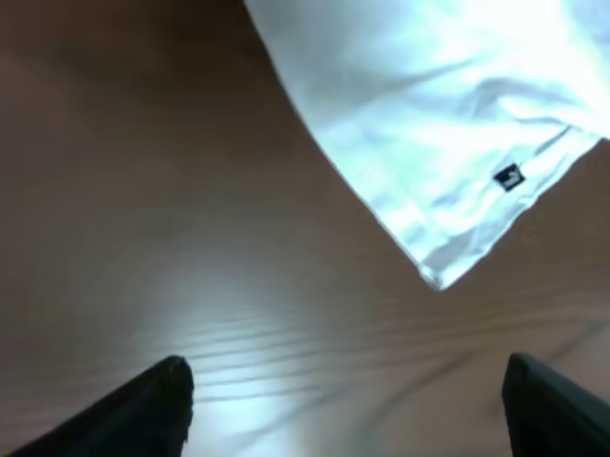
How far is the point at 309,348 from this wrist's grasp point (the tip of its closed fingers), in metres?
0.141

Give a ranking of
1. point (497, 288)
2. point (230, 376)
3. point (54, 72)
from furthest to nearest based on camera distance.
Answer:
point (497, 288)
point (230, 376)
point (54, 72)

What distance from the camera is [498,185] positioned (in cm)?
24.0

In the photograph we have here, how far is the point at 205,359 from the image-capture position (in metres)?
0.221

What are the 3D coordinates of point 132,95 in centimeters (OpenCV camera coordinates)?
(-7.8, -6.1, 19.6)

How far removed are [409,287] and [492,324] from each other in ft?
0.219

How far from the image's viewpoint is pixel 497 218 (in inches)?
9.58

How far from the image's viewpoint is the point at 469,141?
0.232 m

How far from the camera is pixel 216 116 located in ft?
0.670

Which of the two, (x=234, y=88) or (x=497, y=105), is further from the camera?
(x=497, y=105)

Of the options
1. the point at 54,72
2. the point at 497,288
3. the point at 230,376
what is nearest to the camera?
the point at 54,72

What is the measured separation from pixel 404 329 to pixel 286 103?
0.477 feet

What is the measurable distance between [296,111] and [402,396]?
18.0cm

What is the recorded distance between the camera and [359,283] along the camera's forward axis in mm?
233

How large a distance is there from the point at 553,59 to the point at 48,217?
0.285 meters

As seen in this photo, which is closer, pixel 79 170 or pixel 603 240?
pixel 79 170

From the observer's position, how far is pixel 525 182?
243 mm

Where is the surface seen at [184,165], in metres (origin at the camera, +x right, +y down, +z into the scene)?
(-0.057, -0.030, 0.205)

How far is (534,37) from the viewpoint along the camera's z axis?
0.230 m

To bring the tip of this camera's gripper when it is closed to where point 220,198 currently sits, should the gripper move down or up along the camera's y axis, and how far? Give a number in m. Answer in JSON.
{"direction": "up", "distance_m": 0.049}

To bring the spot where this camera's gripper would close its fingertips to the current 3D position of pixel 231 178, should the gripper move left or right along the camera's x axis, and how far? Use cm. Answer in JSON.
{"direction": "left", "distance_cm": 4.3}

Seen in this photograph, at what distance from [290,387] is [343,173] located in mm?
123

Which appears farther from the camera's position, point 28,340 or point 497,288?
point 497,288

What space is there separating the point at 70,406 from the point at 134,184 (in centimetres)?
11.4

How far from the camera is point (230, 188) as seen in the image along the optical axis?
21.1cm

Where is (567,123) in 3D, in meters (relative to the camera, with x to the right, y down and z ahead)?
(0.163, -0.065, 0.242)

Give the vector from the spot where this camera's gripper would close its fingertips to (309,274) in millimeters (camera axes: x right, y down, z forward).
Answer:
(-5, -9, 131)
